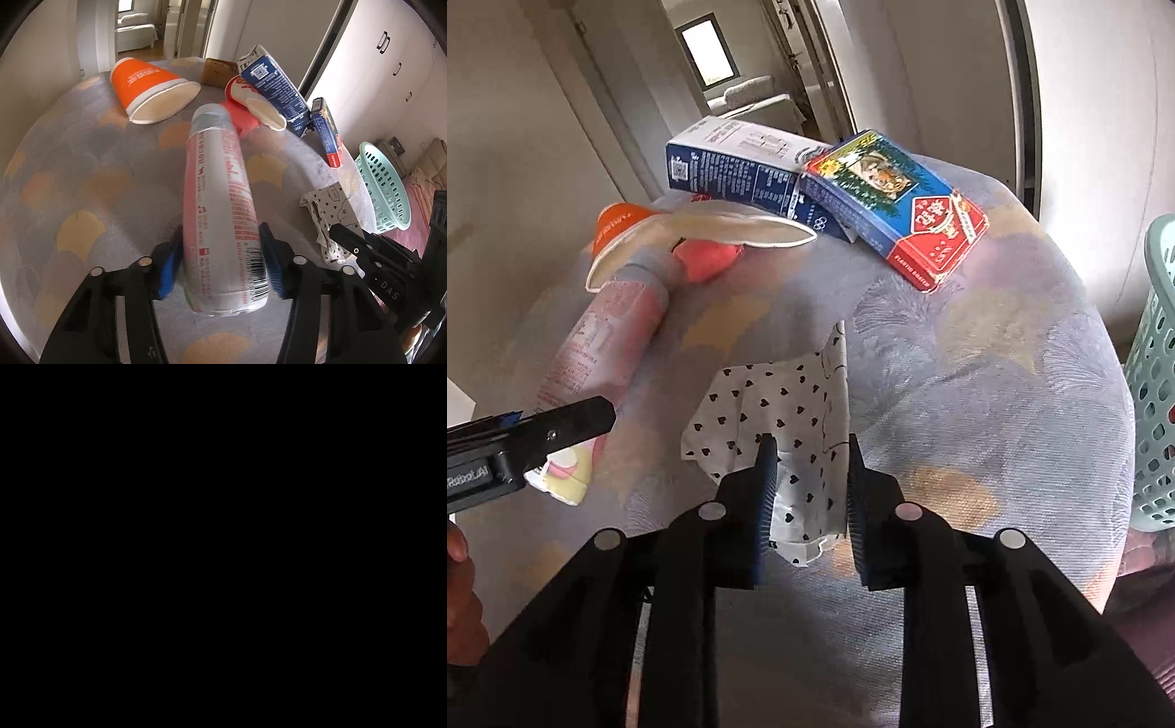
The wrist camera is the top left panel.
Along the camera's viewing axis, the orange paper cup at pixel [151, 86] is 15 cm out.
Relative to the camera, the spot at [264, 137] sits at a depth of 21 cm.
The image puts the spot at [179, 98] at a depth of 18 cm.
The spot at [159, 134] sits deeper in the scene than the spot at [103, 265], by 7 cm.
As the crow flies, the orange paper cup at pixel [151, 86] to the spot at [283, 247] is 19 cm.
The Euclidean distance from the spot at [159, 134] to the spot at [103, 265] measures 14 cm.
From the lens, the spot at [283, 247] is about 9 cm away.
